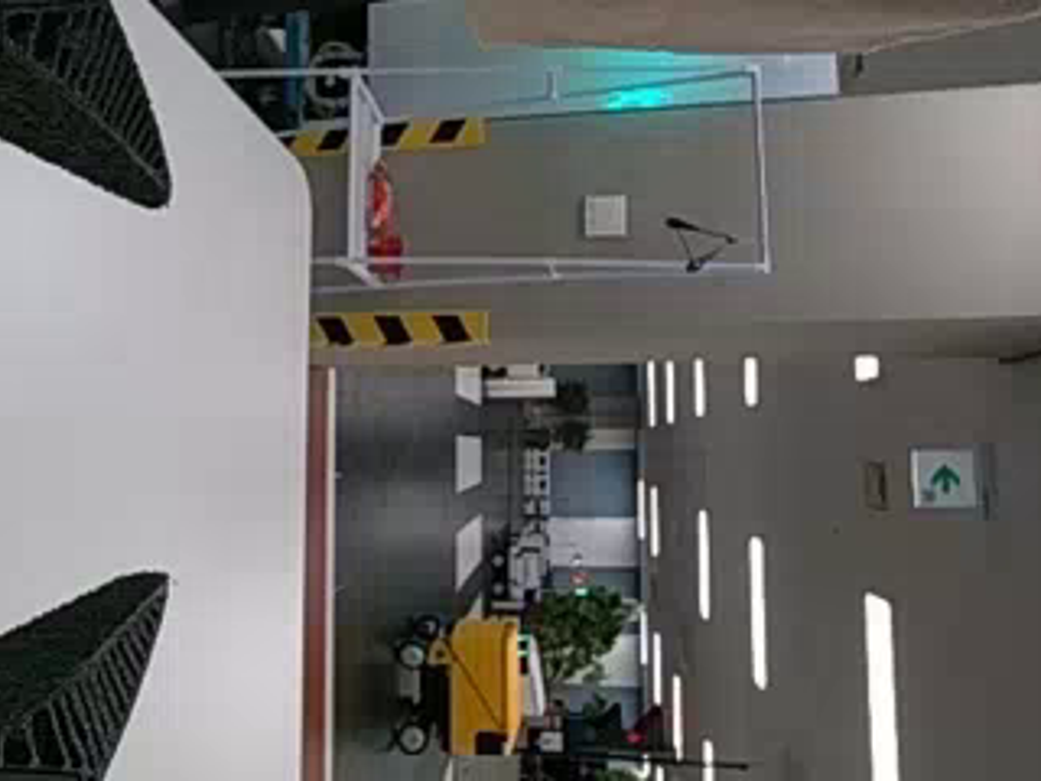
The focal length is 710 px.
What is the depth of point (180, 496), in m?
0.428
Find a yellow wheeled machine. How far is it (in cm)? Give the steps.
Position in the image: (463, 658)
Edge pixels: (421, 686), (522, 686)
Size in pixels = 522 − 421 = 101 px
Real size ≈ 64.0 cm
Depth = focal length × real size ÷ size in pixels = 710 × 64.0 ÷ 101 = 449.9 cm
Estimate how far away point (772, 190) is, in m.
2.065
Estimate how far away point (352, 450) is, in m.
3.636
